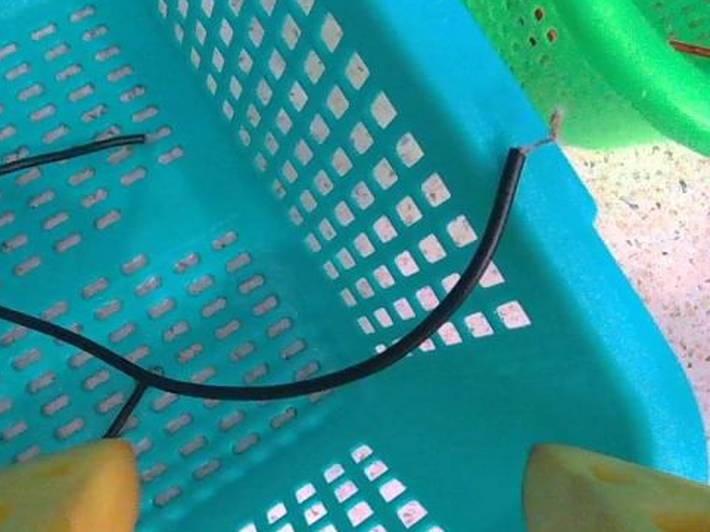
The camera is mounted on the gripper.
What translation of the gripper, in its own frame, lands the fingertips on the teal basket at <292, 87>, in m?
Left by 0.011m, up by 0.045m, forward by 0.090m.
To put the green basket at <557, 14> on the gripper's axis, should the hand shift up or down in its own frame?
Up.
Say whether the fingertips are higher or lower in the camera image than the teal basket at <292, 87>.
Lower.
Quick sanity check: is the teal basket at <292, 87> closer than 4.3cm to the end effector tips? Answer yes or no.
No.
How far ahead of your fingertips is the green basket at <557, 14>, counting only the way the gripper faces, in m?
0.082m.
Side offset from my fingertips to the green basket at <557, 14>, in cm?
Right by 5.4cm.
